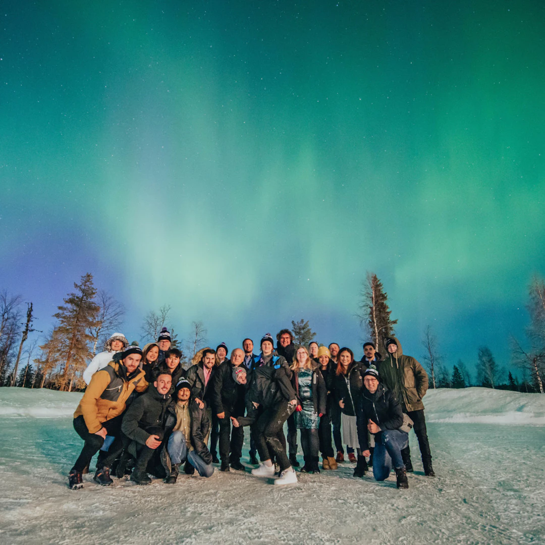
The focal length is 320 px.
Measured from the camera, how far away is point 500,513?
3176mm

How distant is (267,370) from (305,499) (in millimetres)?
1788

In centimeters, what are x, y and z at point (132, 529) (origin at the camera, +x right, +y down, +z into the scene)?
(-120, 220, 278)

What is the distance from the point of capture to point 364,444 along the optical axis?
462 centimetres

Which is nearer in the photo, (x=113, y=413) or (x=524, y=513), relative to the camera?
(x=524, y=513)

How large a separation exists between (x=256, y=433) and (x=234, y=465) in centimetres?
83

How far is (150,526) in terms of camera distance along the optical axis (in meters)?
2.86

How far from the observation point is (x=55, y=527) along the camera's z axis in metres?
2.75

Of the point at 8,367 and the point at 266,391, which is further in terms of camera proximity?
the point at 8,367

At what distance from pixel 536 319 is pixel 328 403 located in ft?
80.0

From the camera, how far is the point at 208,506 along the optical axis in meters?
3.38

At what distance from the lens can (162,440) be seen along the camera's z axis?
4.47 metres

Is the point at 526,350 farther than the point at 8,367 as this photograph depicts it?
No

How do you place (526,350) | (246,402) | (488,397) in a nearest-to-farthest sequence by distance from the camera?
(246,402) < (488,397) < (526,350)

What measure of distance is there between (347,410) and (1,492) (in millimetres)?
4737

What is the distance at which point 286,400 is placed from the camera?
4.72 metres

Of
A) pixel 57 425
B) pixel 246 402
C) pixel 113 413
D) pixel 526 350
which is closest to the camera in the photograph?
pixel 113 413

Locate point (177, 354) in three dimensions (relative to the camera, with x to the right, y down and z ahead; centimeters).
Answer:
(-156, 135, 534)

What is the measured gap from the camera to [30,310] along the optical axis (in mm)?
31375

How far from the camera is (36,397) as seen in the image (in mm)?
16000

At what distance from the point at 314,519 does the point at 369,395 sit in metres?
2.04

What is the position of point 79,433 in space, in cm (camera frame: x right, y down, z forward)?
(-250, 209, 420)

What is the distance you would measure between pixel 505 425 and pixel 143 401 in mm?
12326
